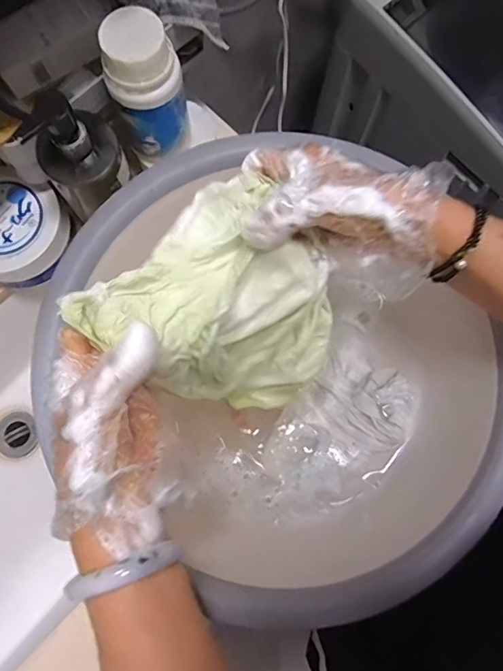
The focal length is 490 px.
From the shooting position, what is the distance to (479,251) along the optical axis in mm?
312

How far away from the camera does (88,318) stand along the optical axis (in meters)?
0.335

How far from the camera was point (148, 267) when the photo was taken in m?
0.350

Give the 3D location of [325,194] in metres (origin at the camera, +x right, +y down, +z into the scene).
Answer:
(0.047, -0.089, 0.307)

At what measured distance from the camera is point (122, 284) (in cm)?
33.9

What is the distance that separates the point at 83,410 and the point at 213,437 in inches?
8.14

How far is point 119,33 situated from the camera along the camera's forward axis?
365 mm

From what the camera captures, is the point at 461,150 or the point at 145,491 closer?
the point at 145,491

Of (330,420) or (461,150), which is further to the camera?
(461,150)

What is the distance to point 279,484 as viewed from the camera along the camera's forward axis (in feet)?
1.505

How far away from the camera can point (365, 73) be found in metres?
0.723

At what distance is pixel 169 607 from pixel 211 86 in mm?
720

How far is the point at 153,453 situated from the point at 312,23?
0.774 metres

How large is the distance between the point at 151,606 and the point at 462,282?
0.283 meters

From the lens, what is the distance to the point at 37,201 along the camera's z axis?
49.0 centimetres

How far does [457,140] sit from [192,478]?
56.7cm

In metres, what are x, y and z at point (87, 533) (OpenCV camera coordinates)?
(-0.093, 0.112, 0.275)

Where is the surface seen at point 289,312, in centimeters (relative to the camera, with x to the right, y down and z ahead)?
(2.9, -1.8, 37.7)

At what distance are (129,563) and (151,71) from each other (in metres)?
0.345

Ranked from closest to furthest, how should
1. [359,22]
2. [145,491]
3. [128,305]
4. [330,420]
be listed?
[145,491] < [128,305] < [330,420] < [359,22]

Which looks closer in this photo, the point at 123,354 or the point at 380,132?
the point at 123,354

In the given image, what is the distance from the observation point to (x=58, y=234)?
49.9 centimetres

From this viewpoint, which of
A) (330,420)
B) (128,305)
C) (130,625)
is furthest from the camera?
(330,420)
